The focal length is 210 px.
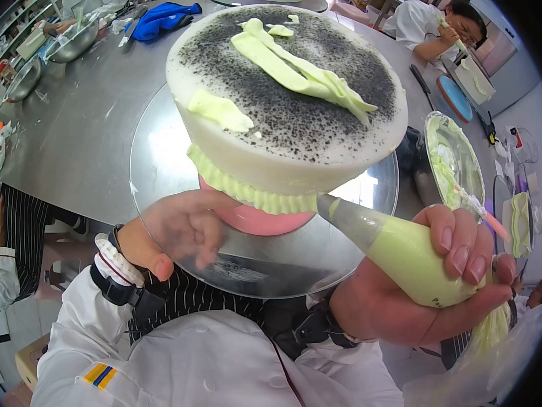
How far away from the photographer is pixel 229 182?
122 mm

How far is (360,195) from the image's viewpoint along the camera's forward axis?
0.307 m

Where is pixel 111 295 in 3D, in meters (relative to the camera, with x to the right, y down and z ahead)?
(-0.200, 0.118, 0.188)

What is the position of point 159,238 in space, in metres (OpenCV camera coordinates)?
(-0.111, 0.034, 0.184)

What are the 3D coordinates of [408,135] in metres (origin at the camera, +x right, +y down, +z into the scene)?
(0.274, -0.133, 0.328)

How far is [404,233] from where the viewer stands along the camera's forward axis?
0.094 m

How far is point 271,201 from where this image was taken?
12.7 centimetres

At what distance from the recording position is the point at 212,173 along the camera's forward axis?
120mm

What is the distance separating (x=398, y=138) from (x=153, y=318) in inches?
21.27

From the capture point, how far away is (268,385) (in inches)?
6.65

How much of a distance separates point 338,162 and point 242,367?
10.05 inches

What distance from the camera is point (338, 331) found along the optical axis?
17.5 cm

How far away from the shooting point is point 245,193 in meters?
0.124

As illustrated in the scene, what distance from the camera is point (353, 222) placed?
0.359 ft
